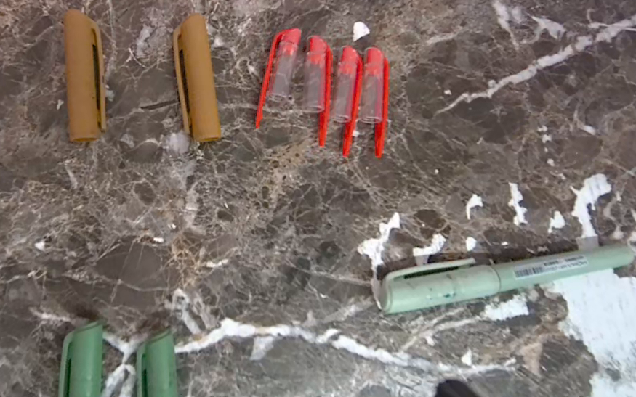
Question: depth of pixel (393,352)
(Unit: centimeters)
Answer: That's 26.3 cm.

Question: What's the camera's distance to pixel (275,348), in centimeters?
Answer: About 24.2 cm.

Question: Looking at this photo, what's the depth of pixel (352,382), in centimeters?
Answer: I'd say 25.5 cm.

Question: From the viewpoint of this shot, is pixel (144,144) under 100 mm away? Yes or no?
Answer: no

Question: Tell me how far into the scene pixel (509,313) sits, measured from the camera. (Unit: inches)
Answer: Depth: 11.3 in.

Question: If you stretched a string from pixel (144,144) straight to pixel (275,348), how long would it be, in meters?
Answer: 0.109 m or so.

